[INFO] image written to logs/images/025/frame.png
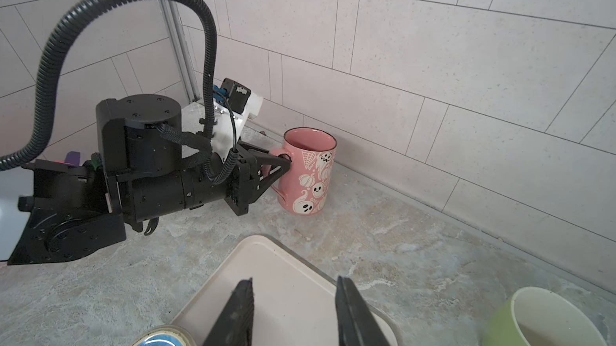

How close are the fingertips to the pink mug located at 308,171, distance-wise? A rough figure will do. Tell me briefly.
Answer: Roughly 28 cm.
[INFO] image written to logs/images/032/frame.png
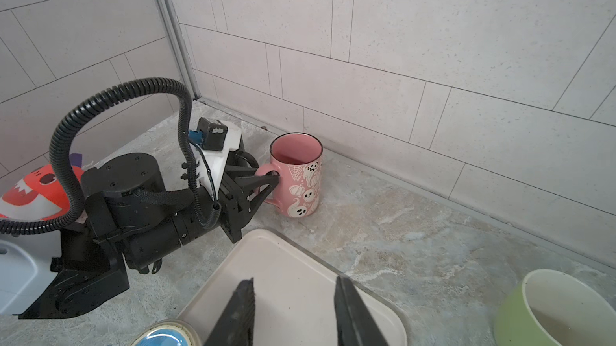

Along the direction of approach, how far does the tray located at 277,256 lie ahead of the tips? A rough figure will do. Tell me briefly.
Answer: 25 cm ahead.
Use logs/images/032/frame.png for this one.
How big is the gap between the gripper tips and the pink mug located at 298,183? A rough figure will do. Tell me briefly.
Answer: Roughly 32 cm.
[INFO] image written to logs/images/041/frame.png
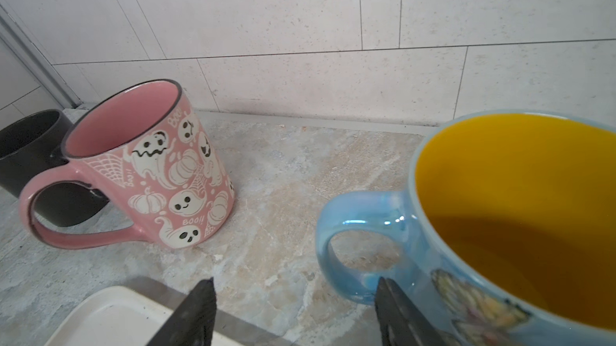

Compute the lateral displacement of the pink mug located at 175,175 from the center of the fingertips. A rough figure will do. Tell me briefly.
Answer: About 9 cm to the left, I think.
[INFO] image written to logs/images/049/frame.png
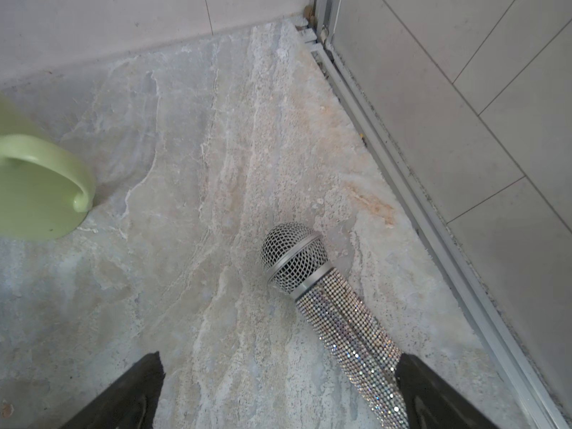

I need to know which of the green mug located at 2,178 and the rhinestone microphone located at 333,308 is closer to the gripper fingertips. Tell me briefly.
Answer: Nearer: the rhinestone microphone
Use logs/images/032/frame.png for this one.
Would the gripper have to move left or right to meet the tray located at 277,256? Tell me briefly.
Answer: Left, that's it.
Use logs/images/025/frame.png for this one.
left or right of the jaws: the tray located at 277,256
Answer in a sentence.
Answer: Pretty sure it's left.
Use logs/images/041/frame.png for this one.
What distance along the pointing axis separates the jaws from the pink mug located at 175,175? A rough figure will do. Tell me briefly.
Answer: 10 cm ahead.
